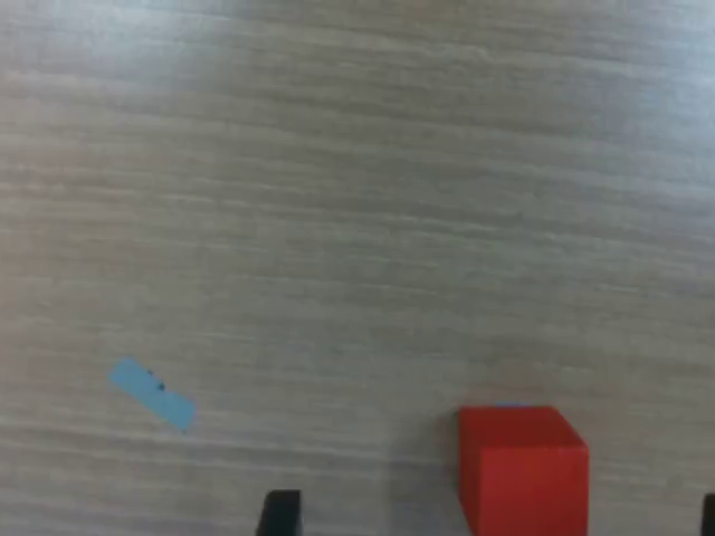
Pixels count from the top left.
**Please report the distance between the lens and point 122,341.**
17.2 centimeters

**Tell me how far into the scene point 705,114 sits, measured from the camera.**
16.8 centimeters

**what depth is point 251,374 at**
17.4 centimeters

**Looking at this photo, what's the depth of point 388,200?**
16.9 centimeters

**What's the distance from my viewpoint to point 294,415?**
17.6 centimeters

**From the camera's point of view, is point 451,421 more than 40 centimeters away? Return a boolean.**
False

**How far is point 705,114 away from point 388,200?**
8.0 centimeters

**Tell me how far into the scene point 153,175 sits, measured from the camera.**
16.6 centimeters

